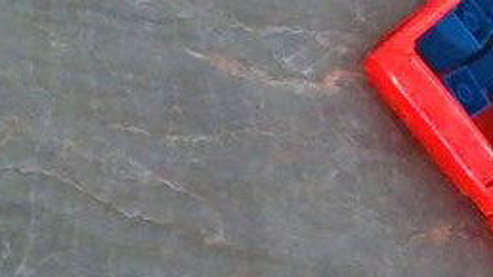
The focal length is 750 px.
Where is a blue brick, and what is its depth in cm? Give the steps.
Position in the image: (465, 83)
Opposite edges: (452, 71), (484, 109)
Size in the image = √((484 - 452)² + (109 - 71)²) = 50 px
Physical size ≈ 3.3 cm
Depth = focal length · physical size / size in the image = 750 · 3.3 / 50 = 49.5 cm
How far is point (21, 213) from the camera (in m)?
0.305
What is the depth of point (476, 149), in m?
0.442
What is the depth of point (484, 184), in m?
0.442
